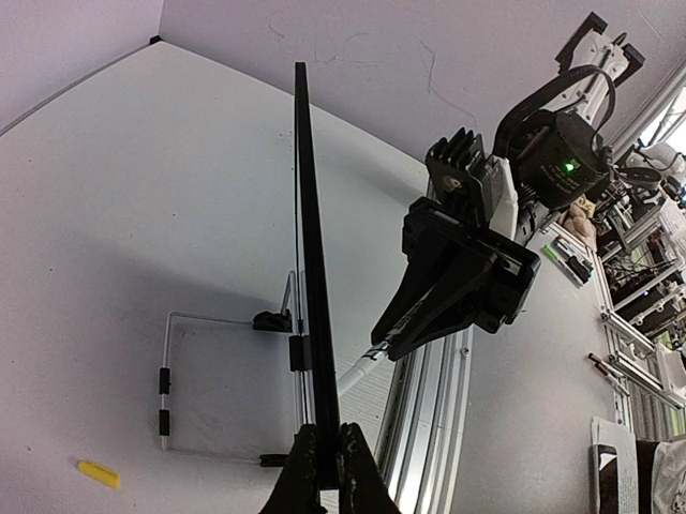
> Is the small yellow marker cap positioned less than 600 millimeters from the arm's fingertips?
yep
